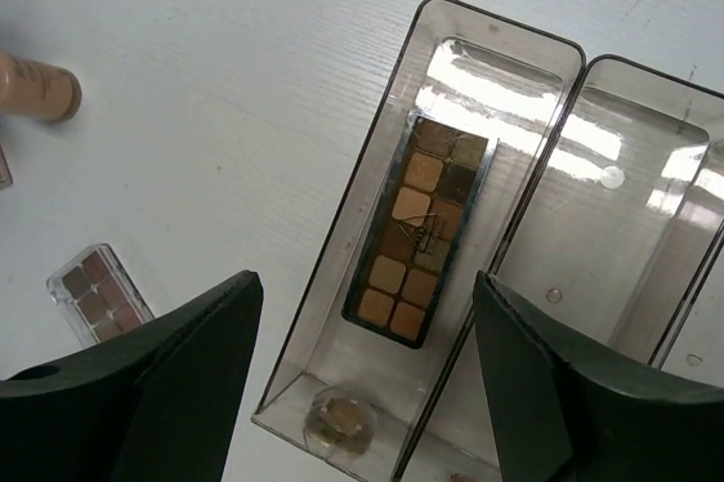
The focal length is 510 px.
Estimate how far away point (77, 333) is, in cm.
35.2
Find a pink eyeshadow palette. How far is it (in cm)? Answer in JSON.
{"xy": [94, 291], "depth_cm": 34.2}
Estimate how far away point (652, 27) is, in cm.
25.9
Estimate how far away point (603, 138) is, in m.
0.268
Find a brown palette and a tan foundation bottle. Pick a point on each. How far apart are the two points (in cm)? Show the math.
Brown palette: at (441, 161), depth ≈ 28.1 cm
Tan foundation bottle: at (28, 88), depth ≈ 30.0 cm
Difference in the image plane ≈ 25.0 cm
Depth difference = 30.0 − 28.1 = 1.9 cm
Distance = √(difference in the image plane² + depth difference²) = √(25.0² + 1.9²) = 25.1 cm
